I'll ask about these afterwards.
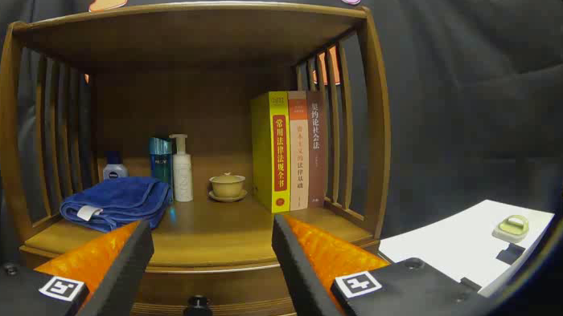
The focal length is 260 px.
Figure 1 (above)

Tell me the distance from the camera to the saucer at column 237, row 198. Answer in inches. 24.4 inches
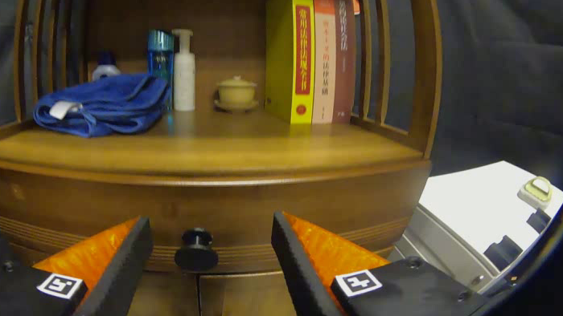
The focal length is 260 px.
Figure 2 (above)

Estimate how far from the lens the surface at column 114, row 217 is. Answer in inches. 8.4 inches
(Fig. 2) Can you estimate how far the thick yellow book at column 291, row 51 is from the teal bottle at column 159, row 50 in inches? 10.0 inches
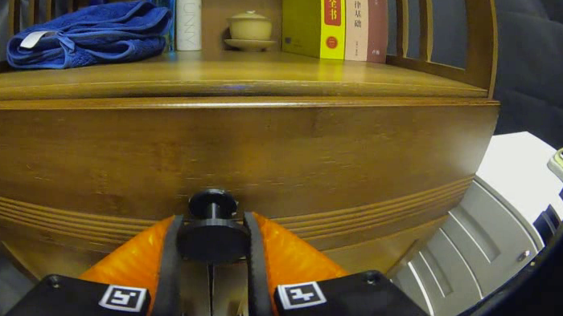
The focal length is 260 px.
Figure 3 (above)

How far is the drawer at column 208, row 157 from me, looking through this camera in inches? 5.5 inches
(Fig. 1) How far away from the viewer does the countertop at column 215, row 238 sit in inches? 16.3 inches
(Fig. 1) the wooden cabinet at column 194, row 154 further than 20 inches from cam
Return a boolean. true
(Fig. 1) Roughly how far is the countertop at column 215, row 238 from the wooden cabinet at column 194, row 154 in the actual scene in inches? 12.6 inches
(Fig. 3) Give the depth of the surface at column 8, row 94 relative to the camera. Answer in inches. 3.8 inches
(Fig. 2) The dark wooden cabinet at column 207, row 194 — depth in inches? 9.0 inches
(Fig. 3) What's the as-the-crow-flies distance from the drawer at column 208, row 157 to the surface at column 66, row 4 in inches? 18.9 inches
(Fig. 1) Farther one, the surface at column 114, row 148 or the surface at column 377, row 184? the surface at column 114, row 148
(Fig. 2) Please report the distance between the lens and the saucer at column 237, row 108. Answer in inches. 19.9 inches
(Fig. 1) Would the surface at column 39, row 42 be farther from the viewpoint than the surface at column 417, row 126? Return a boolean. false
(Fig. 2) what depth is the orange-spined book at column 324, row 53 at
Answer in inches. 16.5 inches
